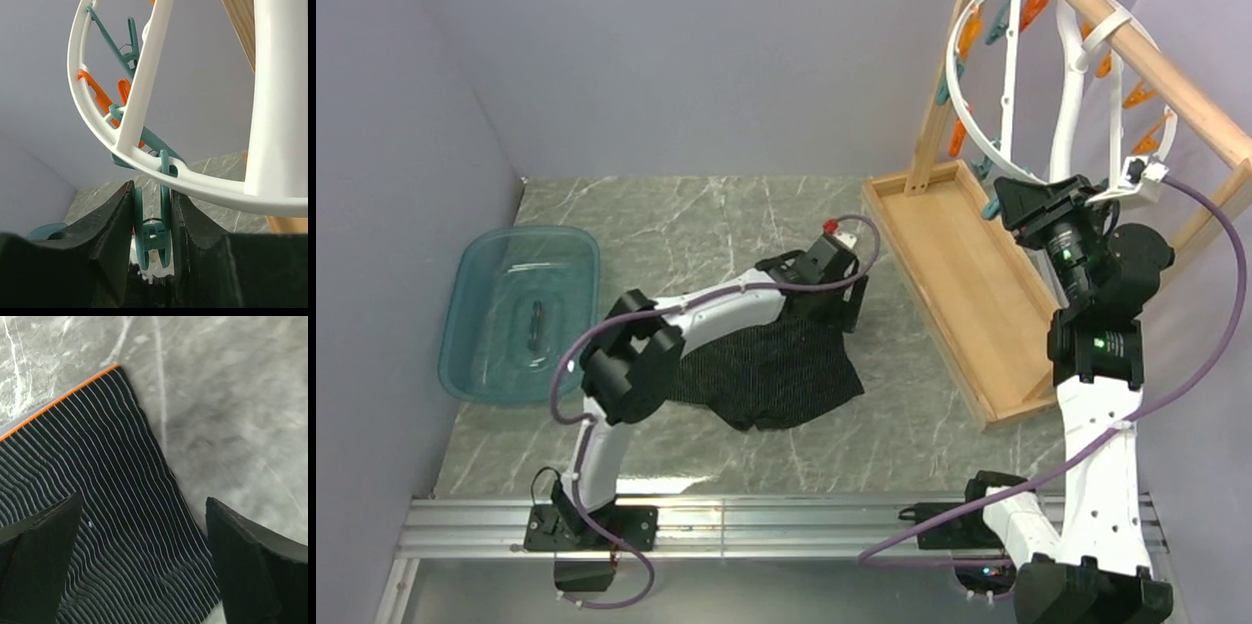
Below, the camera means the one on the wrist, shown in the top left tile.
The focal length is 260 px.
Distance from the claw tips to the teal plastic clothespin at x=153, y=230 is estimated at 2.5 cm.
